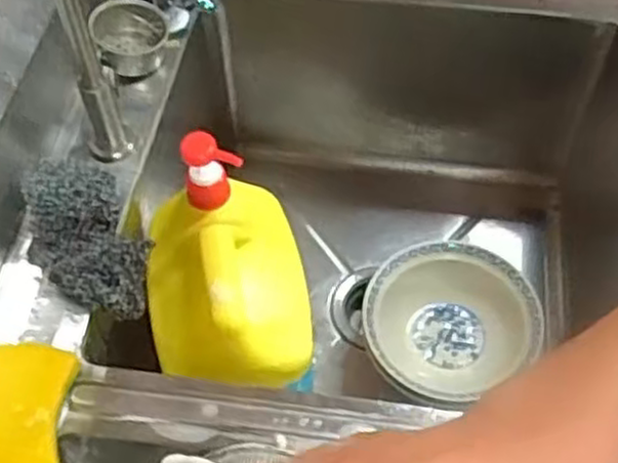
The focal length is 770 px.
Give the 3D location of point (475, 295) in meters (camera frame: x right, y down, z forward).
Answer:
(0.181, 0.070, 0.837)

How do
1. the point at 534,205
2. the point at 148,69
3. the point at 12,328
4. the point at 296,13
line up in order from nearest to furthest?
the point at 12,328
the point at 148,69
the point at 296,13
the point at 534,205

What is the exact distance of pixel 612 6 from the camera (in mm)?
800

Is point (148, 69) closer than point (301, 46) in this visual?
Yes

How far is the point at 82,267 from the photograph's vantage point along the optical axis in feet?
2.006

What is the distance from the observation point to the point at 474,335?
33.15 inches

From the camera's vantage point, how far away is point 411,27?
0.841 meters

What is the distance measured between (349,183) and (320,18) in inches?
8.83

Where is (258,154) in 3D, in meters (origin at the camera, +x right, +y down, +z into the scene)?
(-0.067, -0.104, 1.038)

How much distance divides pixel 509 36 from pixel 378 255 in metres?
0.301

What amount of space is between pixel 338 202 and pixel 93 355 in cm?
42.4

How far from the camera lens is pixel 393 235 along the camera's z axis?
96.2 cm

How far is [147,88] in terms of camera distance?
2.548ft

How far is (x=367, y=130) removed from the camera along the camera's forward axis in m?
0.990

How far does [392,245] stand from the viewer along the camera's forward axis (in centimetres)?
95.6

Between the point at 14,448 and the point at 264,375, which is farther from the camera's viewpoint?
the point at 264,375

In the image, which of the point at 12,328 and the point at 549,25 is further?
the point at 549,25

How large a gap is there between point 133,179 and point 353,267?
33.6 cm

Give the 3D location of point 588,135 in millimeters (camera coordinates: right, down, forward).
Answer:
(316, -108, 862)

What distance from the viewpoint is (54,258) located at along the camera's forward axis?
620mm

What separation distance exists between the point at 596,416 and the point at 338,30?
64.1 centimetres

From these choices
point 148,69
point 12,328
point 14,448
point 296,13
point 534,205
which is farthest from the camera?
point 534,205

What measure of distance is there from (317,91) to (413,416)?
1.632 ft
